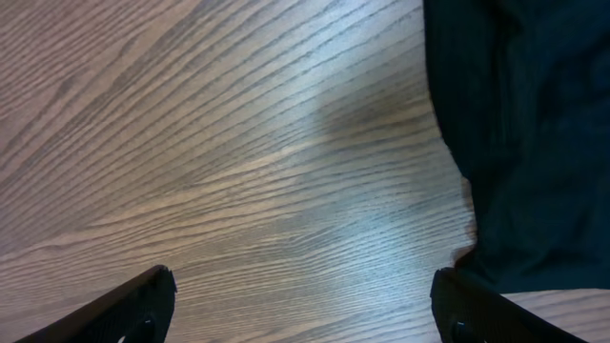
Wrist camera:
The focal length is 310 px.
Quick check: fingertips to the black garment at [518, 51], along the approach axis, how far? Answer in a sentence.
The gripper's remaining advance to be level with the black garment at [518, 51] is 0.092 m.
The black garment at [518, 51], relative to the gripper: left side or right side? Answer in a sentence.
The lateral correction needed for the black garment at [518, 51] is to the right.
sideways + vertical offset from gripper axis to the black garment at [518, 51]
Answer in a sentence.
In the end effector's frame, pointing the fingers straight at the black garment at [518, 51] calls for a shift of 0.107 m to the right and 0.061 m up.
